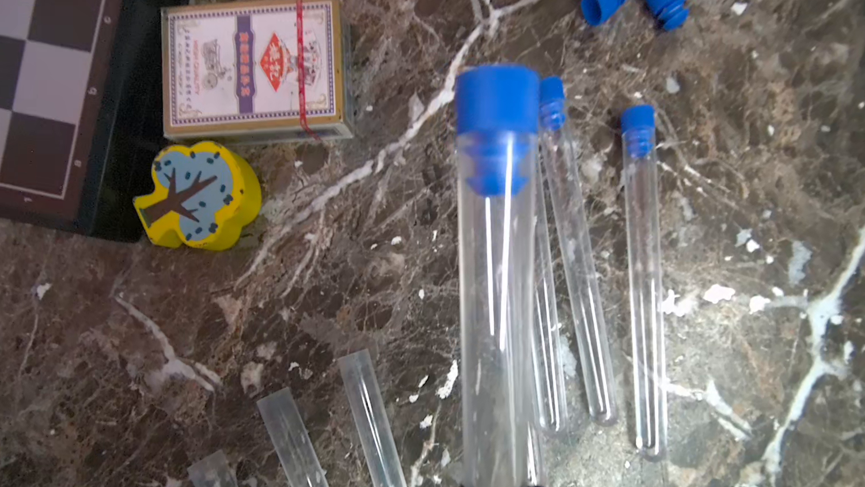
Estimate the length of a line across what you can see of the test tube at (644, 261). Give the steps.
Physical span ≈ 16.3 cm
Edge pixels: (637, 106), (653, 459)
Span in pixels = √((653 − 637)² + (459 − 106)²) = 353 px
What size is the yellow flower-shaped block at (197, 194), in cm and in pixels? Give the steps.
Physical span ≈ 4.8 cm
Edge pixels: (194, 247), (201, 142)
Span in pixels = √((201 − 194)² + (247 − 142)²) = 105 px
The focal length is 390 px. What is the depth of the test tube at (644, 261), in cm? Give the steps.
Distance = focal length × physical span ÷ span in pixels = 390 × 16.3 ÷ 353 = 18.0 cm
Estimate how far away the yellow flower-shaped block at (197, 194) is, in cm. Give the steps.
Distance = focal length × physical span ÷ span in pixels = 390 × 4.8 ÷ 105 = 17.8 cm
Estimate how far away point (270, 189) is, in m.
0.204
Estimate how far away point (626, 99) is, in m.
0.200
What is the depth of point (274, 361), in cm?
20.2
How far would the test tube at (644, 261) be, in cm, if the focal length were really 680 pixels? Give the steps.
Distance = focal length × physical span ÷ span in pixels = 680 × 16.3 ÷ 353 = 31.4 cm
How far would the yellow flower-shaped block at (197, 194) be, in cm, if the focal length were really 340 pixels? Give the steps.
Distance = focal length × physical span ÷ span in pixels = 340 × 4.8 ÷ 105 = 15.5 cm
